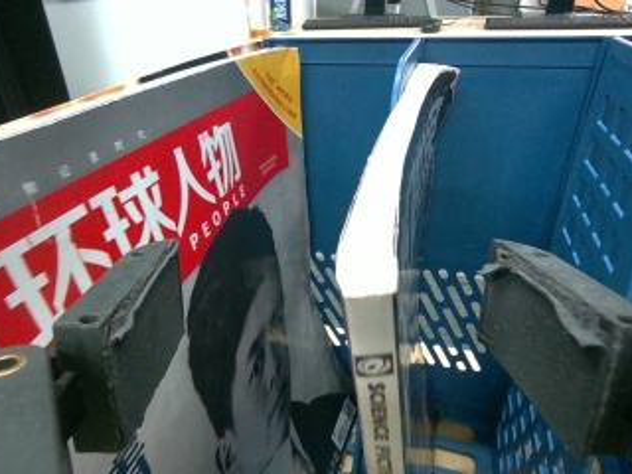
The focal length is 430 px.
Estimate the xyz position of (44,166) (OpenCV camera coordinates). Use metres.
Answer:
(-0.065, -0.017, 0.098)

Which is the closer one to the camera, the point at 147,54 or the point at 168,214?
the point at 168,214

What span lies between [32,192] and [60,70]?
1.453 metres

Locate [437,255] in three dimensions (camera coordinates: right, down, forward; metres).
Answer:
(0.075, 0.012, 0.271)

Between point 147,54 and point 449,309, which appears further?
point 147,54

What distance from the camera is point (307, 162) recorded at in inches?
10.29

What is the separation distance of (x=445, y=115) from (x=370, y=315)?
7.56 inches

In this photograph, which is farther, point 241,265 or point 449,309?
point 449,309

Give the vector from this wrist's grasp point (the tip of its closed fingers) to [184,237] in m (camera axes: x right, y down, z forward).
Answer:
(-0.051, -0.008, 0.040)

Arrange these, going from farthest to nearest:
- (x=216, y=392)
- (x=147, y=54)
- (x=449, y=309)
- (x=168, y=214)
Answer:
(x=147, y=54) > (x=449, y=309) > (x=216, y=392) > (x=168, y=214)

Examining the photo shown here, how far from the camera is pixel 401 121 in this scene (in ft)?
0.418

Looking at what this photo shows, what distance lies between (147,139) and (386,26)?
145.4 centimetres

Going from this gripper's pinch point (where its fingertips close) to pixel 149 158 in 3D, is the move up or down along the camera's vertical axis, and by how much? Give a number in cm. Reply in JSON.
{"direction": "up", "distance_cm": 3.4}

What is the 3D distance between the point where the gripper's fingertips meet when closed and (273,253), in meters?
0.129

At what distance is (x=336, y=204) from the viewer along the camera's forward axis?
10.68 inches

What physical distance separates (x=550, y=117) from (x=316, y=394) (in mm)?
220

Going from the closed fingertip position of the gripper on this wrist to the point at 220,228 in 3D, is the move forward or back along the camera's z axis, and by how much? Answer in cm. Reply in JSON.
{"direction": "forward", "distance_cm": 6.5}

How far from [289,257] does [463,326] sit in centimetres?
12.9

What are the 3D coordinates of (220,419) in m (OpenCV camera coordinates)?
(-0.039, 0.074, 0.172)

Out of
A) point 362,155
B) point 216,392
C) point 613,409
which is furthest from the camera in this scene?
point 362,155

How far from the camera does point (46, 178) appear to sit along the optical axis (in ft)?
0.323

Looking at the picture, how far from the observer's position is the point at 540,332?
81 millimetres

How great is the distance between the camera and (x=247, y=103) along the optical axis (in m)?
0.204

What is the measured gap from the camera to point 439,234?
264mm

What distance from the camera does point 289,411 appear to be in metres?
0.259

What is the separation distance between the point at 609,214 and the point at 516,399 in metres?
0.151

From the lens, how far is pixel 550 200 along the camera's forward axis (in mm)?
235
